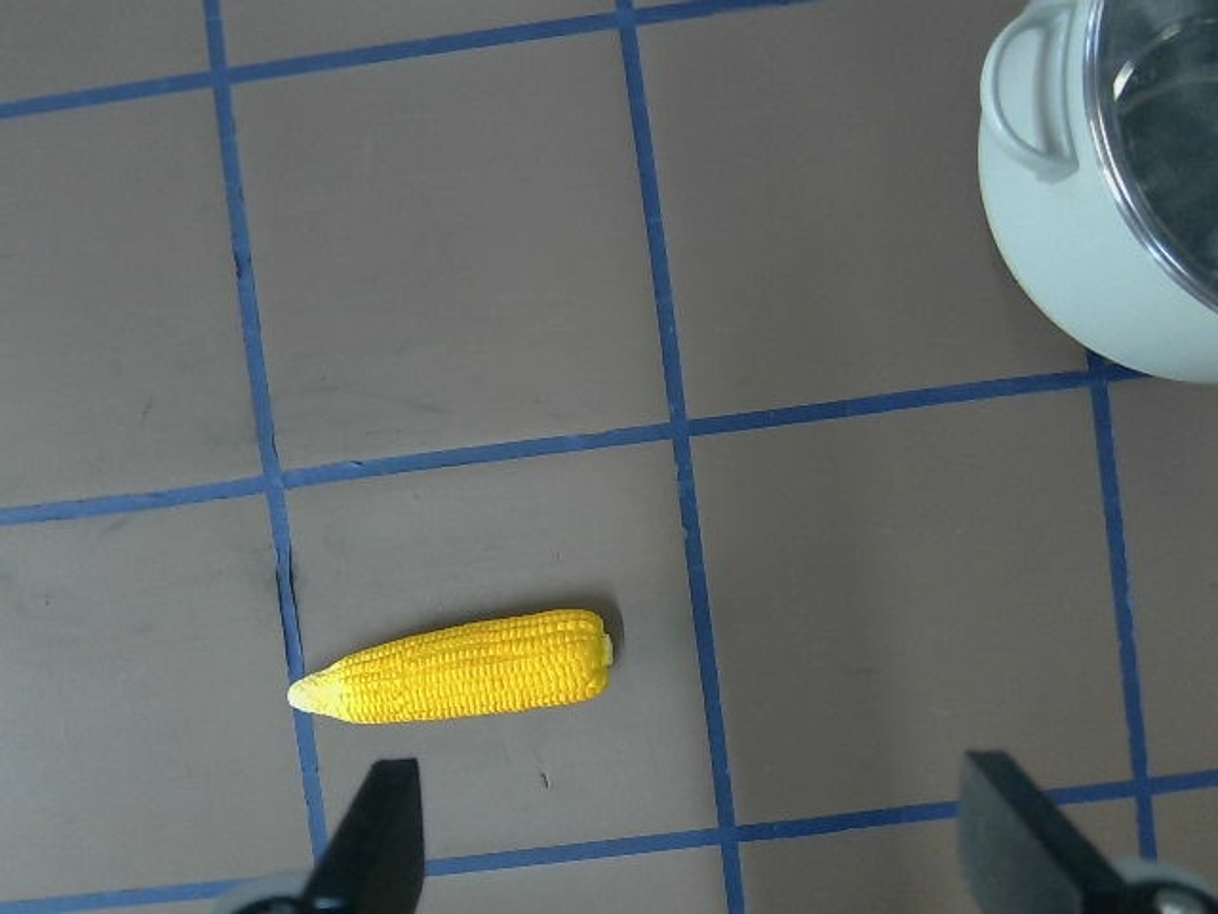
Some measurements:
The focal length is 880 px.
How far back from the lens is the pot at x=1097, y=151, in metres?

That's 0.364m.

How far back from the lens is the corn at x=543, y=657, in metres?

That's 0.468m.

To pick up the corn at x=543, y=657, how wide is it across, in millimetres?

Just about 46mm.

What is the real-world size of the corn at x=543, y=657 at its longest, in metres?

Somewhere around 0.187m.

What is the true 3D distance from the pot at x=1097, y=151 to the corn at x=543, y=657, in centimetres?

Roughly 35.0cm.

